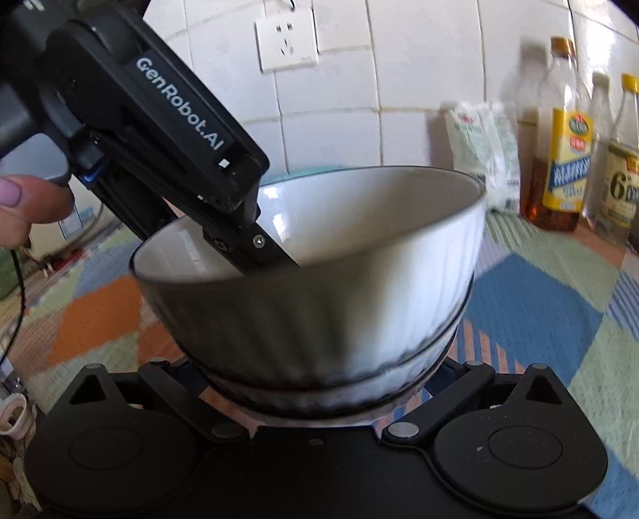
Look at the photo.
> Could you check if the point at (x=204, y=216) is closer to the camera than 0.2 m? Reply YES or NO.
YES
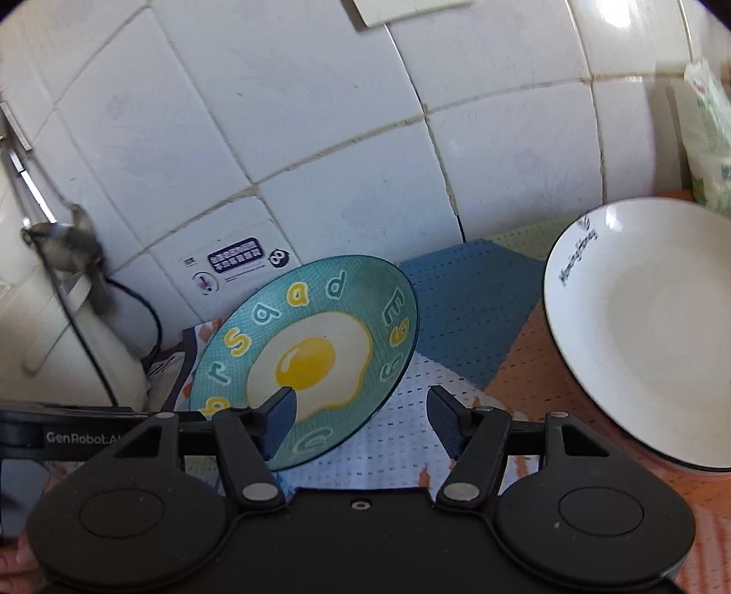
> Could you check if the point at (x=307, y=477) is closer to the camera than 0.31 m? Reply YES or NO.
YES
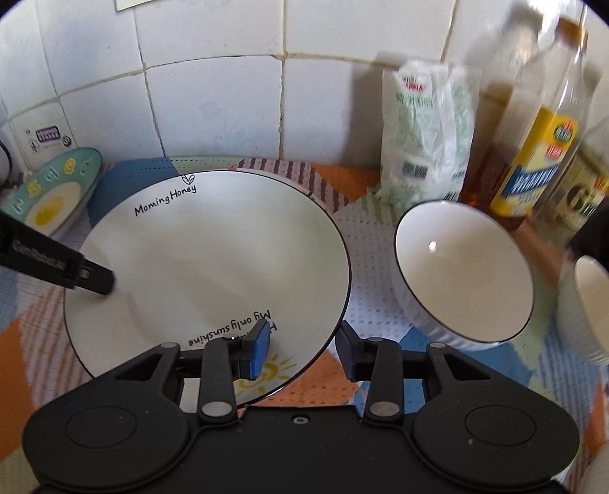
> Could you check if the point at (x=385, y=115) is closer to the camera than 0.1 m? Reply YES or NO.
NO
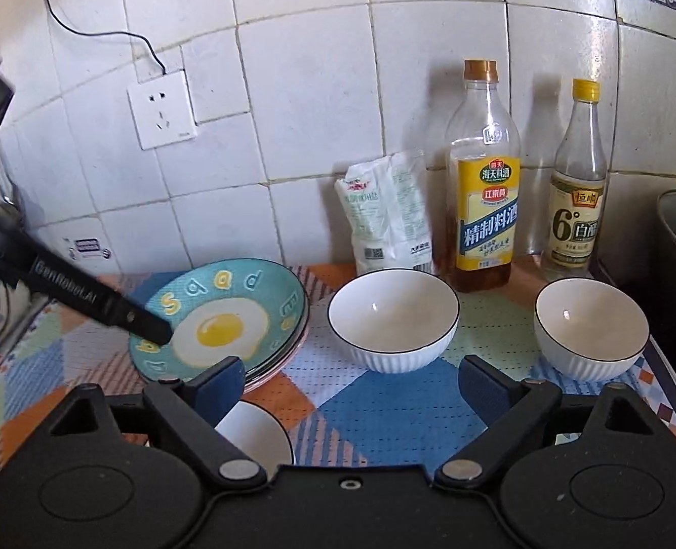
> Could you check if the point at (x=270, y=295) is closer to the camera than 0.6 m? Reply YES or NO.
YES
